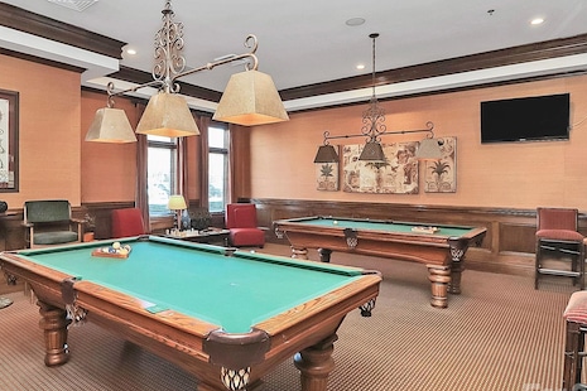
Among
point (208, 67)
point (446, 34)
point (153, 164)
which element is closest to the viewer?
point (208, 67)

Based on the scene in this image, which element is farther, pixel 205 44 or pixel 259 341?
pixel 205 44

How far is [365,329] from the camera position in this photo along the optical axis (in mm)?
3656

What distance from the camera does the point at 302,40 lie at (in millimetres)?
5080

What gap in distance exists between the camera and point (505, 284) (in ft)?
18.0

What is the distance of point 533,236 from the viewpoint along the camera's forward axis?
19.6ft

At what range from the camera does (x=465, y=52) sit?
5.75 metres

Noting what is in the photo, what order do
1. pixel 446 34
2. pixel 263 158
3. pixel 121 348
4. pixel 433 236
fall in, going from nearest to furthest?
1. pixel 121 348
2. pixel 433 236
3. pixel 446 34
4. pixel 263 158

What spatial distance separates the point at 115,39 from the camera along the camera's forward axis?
15.5ft

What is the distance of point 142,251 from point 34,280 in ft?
2.84

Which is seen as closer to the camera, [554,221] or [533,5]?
[533,5]

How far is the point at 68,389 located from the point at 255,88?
7.38 ft

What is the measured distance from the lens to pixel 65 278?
2059 millimetres

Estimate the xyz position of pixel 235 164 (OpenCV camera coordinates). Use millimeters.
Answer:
(-1318, -690, 8447)

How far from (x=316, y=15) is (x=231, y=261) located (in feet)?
9.87

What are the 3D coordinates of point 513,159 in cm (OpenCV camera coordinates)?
(320, -54, 610)

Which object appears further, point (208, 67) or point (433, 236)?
point (433, 236)

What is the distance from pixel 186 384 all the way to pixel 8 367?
4.41ft

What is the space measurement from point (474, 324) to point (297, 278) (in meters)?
2.40

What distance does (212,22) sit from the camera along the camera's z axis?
4306 mm

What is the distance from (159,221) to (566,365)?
6136 millimetres

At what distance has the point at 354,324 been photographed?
378cm

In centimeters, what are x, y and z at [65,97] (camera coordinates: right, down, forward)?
(-304, -130, 477)
